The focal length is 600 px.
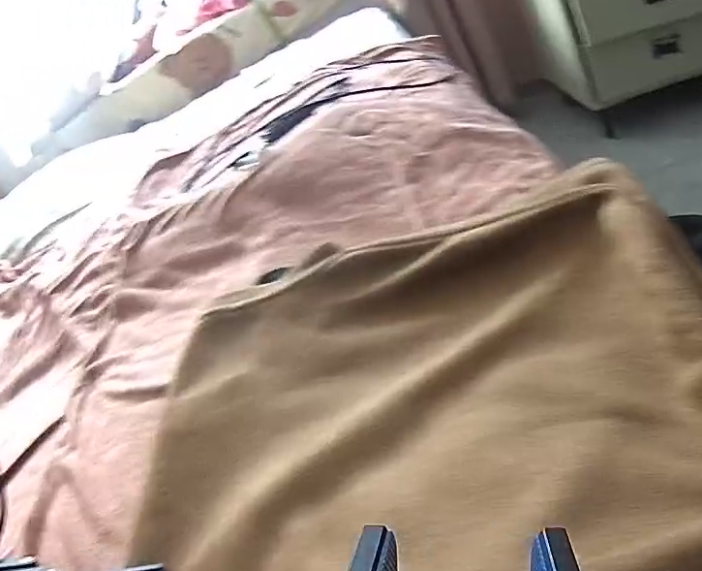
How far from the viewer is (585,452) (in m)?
0.185

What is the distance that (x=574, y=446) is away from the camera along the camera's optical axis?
0.621 feet

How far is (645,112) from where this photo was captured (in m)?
1.485

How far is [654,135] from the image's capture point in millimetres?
1385

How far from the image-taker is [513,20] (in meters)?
1.628

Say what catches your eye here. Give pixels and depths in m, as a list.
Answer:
- cream nightstand (649,21): 1.268 m

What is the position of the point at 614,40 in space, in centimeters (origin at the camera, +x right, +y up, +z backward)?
(59.2, 60.8, -130.0)

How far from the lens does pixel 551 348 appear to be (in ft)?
0.751

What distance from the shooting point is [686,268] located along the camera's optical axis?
0.211 m

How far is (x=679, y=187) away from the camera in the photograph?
3.849ft
